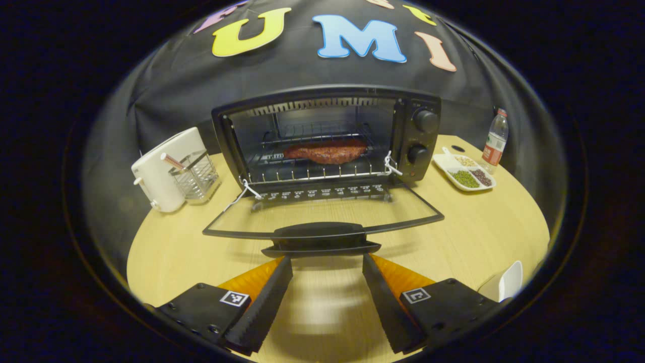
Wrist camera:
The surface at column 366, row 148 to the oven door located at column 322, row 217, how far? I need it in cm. 19.9 cm
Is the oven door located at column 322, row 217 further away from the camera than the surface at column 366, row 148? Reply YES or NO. NO
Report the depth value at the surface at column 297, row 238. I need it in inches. 5.4 in
